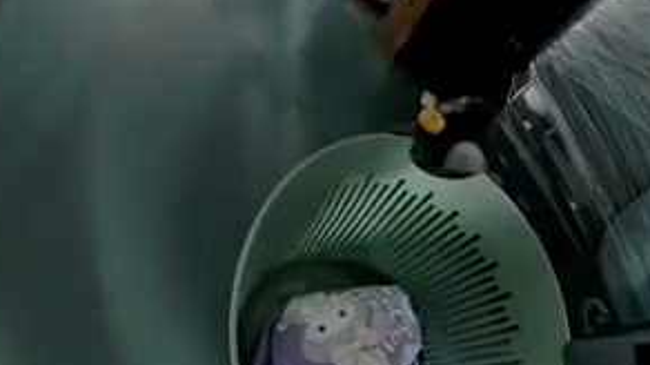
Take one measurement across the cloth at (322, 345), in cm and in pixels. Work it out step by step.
True size ≈ 22.2 cm
Opposite edges: (256, 352), (420, 337)
Size in pixels = √((420 - 256)² + (352 - 337)²) = 165 px
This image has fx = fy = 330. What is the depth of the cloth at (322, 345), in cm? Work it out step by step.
Distance from the camera = focal length · true size / size in pixels = 330 · 22.2 / 165 = 44.4 cm
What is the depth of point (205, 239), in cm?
49.9
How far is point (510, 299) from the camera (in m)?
0.378
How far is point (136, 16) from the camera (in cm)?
62.9
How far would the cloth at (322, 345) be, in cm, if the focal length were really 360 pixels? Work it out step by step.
Distance from the camera = focal length · true size / size in pixels = 360 · 22.2 / 165 = 48.4 cm
